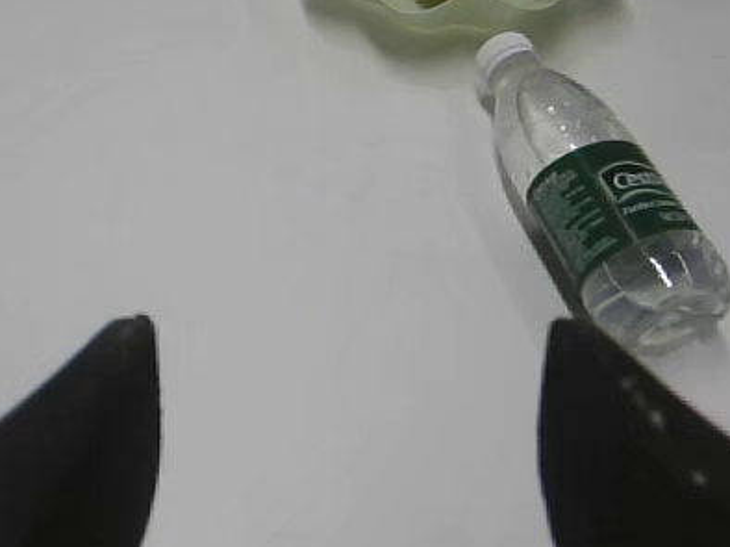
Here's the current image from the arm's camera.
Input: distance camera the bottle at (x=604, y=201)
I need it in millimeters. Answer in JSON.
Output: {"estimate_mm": 388}
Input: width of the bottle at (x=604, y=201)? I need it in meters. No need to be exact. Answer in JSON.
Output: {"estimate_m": 0.07}
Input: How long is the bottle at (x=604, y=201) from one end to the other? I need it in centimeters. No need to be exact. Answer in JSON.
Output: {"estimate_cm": 18}
